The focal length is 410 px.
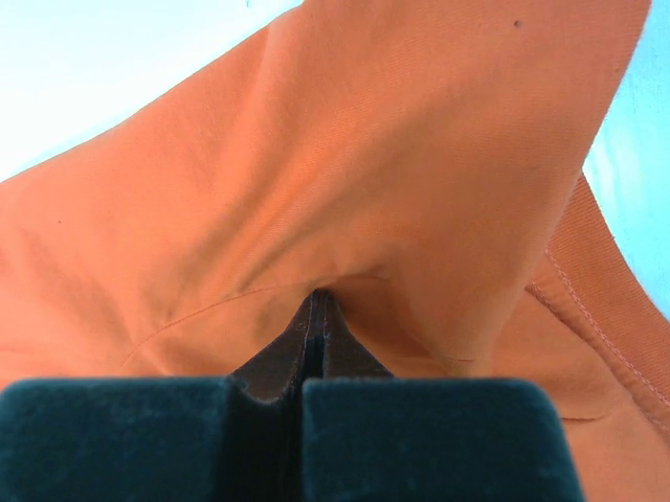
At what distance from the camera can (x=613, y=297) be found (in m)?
0.125

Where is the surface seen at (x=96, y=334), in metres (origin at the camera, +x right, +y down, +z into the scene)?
(-0.105, 0.035, 0.177)

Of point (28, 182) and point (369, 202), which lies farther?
point (28, 182)

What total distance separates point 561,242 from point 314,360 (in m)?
0.083

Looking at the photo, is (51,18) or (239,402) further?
(51,18)

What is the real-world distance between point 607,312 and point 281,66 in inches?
4.85

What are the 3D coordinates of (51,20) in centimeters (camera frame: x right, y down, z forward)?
(-9.3, -7.5, 13.2)

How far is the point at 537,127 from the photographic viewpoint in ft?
0.349

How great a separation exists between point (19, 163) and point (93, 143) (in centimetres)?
4.6

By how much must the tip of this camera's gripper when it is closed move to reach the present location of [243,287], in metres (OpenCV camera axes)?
(-0.028, -0.007, 0.001)

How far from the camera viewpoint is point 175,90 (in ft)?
0.419

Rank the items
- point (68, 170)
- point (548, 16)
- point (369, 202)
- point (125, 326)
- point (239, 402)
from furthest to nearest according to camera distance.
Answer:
point (125, 326), point (68, 170), point (369, 202), point (548, 16), point (239, 402)

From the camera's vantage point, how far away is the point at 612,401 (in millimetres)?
131

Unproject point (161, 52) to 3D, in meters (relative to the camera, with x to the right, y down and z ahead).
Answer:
(-0.055, -0.063, 0.128)

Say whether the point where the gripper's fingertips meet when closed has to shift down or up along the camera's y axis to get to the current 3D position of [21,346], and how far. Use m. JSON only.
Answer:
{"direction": "down", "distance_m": 0.027}

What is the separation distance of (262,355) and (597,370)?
107 mm

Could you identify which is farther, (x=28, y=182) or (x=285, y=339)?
(x=28, y=182)

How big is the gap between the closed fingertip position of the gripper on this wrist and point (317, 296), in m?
0.009

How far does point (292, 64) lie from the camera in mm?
113

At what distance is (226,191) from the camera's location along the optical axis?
13.3 cm

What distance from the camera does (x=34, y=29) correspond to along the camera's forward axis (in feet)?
0.441

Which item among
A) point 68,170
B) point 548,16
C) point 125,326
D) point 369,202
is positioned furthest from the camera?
point 125,326

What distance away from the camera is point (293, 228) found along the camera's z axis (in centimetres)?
13.2

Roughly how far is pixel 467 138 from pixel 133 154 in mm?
107

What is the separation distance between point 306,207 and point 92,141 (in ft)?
0.267

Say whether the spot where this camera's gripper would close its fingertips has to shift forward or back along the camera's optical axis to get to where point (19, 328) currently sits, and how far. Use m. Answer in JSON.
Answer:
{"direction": "forward", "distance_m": 0.043}

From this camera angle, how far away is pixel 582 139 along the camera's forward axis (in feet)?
0.352
